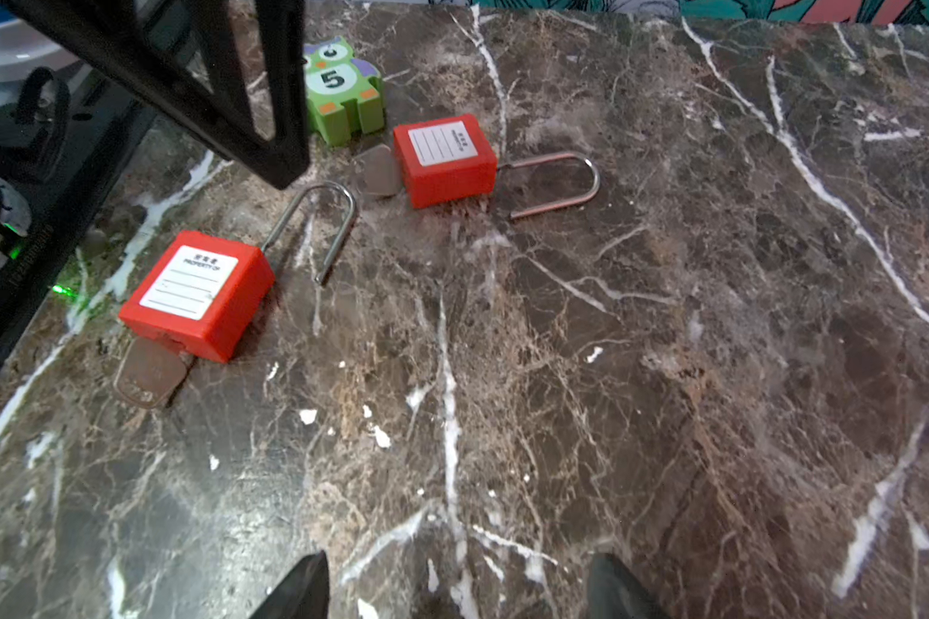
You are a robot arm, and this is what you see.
Query: Tell me: right or left, which way does the white label have to move to be centred across the width of the photo?
a) right
b) left
Result: a
Query: Would you say the flat silver key is wider than 14 millimeters?
a) Yes
b) No
Result: a
Query: Work out the camera-relative left/right, up/down and forward/back move that takes the flat silver key at (151, 372) to the spot where the white label at (188, 280) is.
a) 13 millimeters to the right / 35 millimeters up / 4 millimeters forward
b) 13 millimeters to the right / 35 millimeters down / 4 millimeters forward
Result: a
